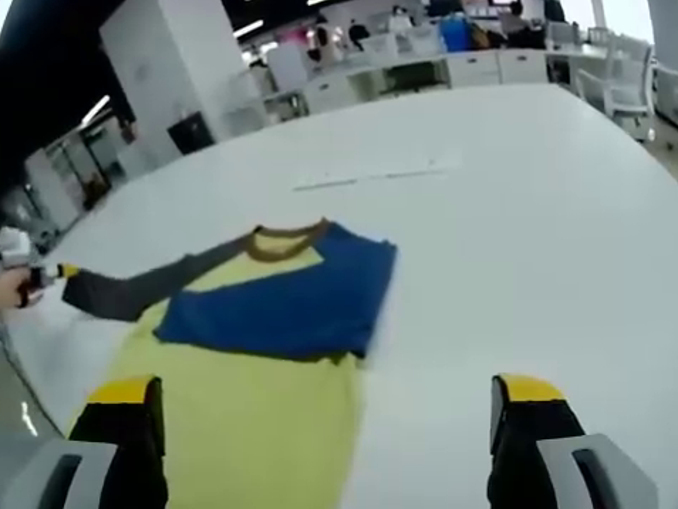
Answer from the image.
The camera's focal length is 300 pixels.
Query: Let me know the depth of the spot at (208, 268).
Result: around 44.2 cm
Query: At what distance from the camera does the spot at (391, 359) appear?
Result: around 24.6 cm
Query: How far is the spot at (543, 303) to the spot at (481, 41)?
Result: around 234.6 cm
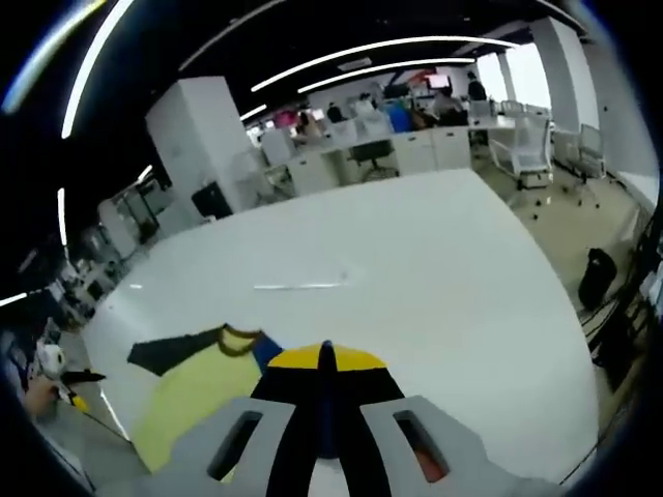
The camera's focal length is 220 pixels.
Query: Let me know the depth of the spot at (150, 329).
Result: around 55.9 cm
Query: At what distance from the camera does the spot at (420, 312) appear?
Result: around 35.6 cm
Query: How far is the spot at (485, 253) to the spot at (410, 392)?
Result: around 34.0 cm
